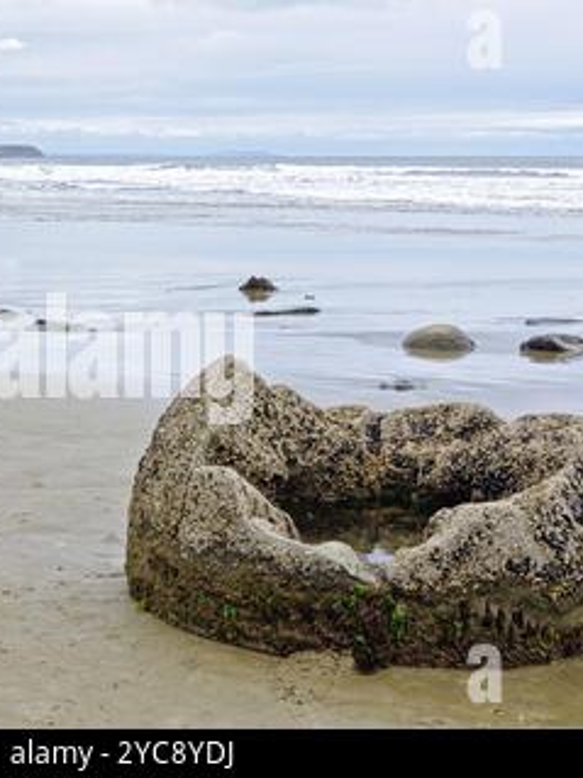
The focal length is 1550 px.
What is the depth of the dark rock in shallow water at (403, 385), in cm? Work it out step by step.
Endpoints: (378, 385), (424, 385)
Real size ≈ 33.0 cm
Size in the image = 424 - 378 = 46 px
Distance = focal length * real size / size in the image = 1550 * 33.0 / 46 = 1112.0 cm
